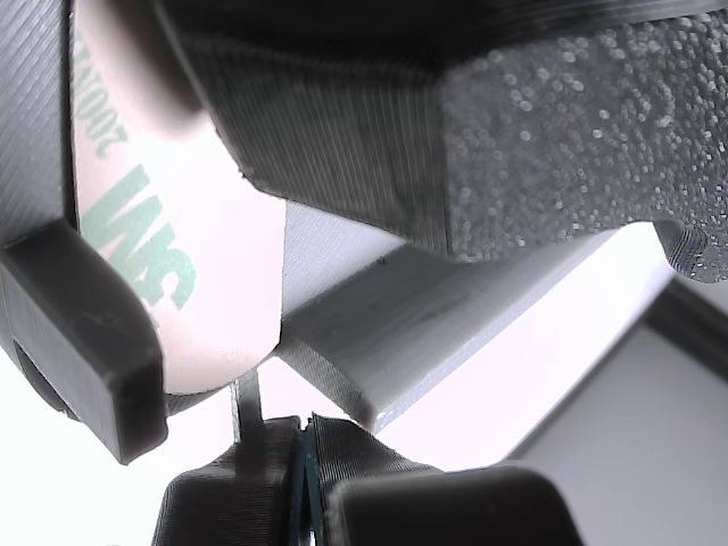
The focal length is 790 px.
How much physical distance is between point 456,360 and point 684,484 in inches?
33.22

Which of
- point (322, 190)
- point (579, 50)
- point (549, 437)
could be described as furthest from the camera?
point (549, 437)

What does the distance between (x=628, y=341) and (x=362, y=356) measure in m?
0.908

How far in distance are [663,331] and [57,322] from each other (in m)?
1.015

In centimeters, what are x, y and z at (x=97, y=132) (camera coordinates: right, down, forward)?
(-2.7, -1.5, 7.0)

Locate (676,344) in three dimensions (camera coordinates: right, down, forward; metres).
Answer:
(0.402, 0.071, 0.984)

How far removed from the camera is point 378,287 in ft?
0.431

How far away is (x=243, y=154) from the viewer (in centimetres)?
6.9

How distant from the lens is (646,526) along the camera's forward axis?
0.816 m

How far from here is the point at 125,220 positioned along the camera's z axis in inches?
3.16

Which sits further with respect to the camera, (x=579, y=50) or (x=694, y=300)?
(x=694, y=300)

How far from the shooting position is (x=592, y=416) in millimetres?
888

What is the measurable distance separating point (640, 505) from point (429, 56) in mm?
880

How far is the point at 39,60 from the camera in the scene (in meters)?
0.060

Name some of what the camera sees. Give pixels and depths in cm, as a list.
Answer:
- pale grey ledge (421,330): 12.7 cm
- dark retaining block (85,342): 6.2 cm

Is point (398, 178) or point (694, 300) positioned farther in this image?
point (694, 300)

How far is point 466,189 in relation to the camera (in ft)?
0.200

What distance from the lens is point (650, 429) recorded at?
0.895 m
